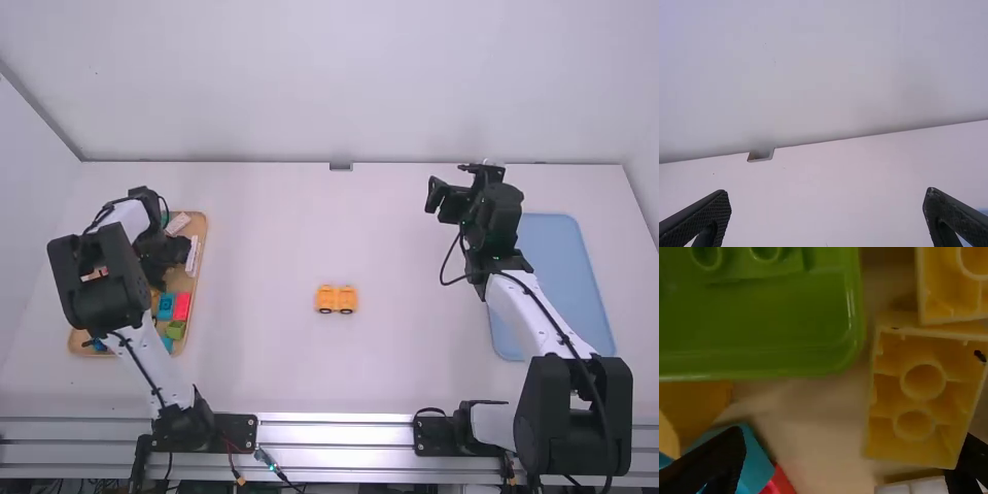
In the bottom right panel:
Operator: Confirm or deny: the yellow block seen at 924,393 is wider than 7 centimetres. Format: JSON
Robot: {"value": false}
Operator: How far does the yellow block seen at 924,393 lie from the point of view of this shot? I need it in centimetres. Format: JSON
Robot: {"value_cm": 6.9}
